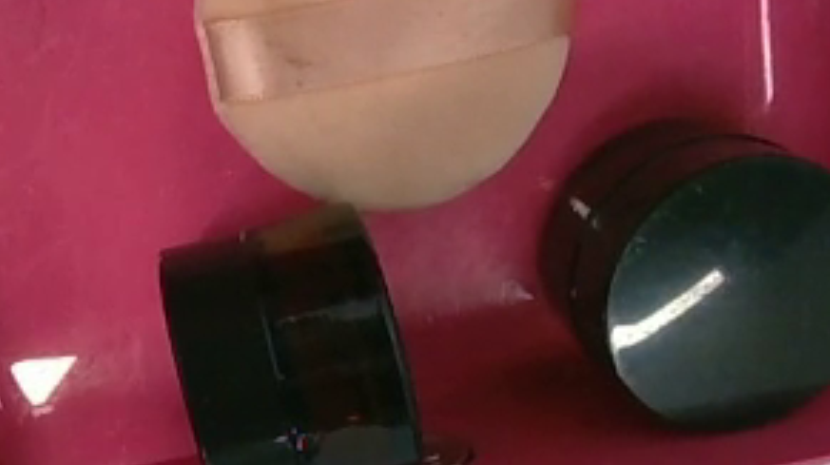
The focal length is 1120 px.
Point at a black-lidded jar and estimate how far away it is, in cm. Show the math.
Pixel: (705, 261)
Endpoints: (599, 150), (829, 380)
Size in the image = sqrt((829 - 599)**2 + (380 - 150)**2) = 325 px
True size ~ 5.2 cm
Distance from the camera = focal length * true size / size in the image = 1120 * 5.2 / 325 = 17.9 cm
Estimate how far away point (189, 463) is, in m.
0.198
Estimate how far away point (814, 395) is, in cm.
18.1
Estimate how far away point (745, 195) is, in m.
0.166
